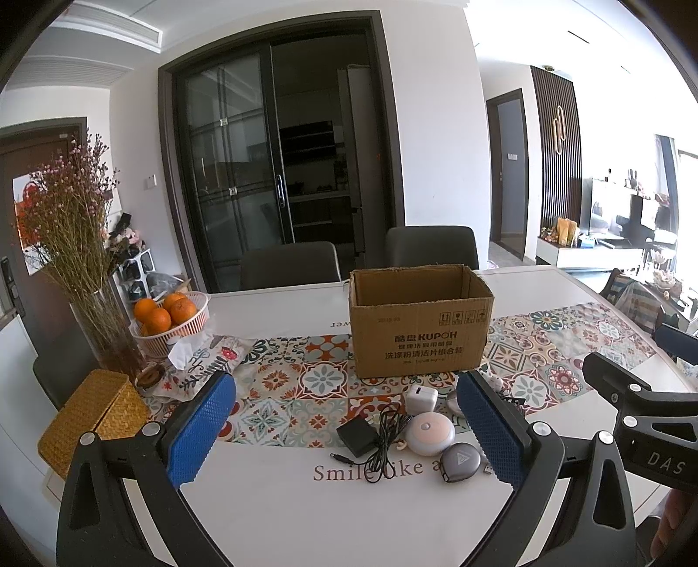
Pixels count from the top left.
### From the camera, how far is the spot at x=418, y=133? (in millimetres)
That's 1347 mm.

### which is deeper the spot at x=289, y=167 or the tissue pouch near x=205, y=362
The spot at x=289, y=167 is further.

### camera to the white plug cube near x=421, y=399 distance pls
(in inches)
It's about 14.4 in away.

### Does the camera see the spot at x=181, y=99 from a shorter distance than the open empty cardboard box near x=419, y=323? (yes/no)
no

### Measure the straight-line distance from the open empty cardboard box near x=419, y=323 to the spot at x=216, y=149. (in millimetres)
Close to 1812 mm.

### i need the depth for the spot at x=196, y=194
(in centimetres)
It's about 162.0 cm away.

